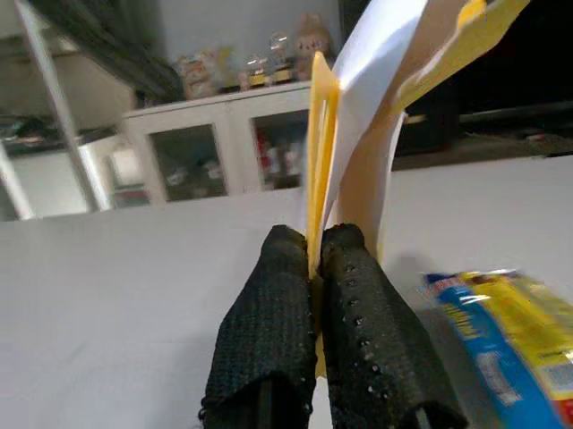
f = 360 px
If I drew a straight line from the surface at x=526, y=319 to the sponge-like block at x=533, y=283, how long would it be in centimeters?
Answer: not visible
The surface at x=354, y=133 is how far from the camera in centimeters?
Answer: 9.0 cm
Order the surface at x=539, y=278 and the yellow-and-white paper wrapper at x=358, y=117 by distance to the camera: which is closest?
Answer: the yellow-and-white paper wrapper at x=358, y=117
